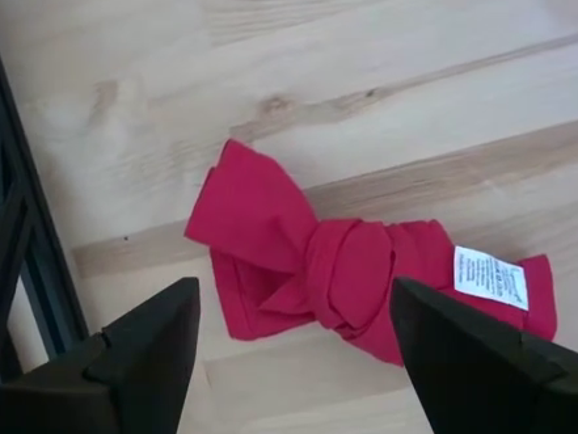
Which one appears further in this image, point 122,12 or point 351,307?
point 122,12

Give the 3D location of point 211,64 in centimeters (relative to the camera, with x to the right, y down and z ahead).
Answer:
(-4.7, -9.1, 25.2)

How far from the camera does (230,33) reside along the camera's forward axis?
25.0 cm

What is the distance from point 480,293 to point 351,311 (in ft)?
0.216

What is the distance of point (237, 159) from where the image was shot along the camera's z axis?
0.217m

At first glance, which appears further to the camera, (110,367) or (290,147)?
(290,147)

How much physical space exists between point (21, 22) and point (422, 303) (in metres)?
0.283

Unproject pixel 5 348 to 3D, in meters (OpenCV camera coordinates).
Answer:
(-0.185, 0.086, 0.262)

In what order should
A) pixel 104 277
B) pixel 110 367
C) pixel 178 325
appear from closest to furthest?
pixel 110 367, pixel 178 325, pixel 104 277

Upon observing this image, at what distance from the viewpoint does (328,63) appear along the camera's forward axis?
0.826ft

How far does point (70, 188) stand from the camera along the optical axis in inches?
10.32

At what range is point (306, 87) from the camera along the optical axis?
25.4cm

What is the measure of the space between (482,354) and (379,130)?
20.1cm

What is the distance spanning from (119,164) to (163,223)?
46 millimetres

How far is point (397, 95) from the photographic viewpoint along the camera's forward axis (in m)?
0.254

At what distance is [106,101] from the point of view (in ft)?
0.836

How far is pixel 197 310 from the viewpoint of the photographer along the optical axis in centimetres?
10.0
